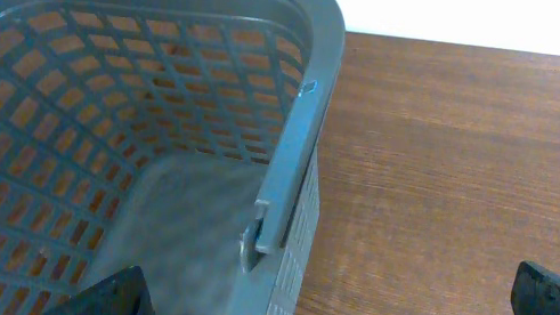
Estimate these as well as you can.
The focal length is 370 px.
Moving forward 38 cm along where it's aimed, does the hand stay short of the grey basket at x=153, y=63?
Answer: No
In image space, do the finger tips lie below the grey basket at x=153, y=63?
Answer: Yes
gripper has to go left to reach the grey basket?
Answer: Yes
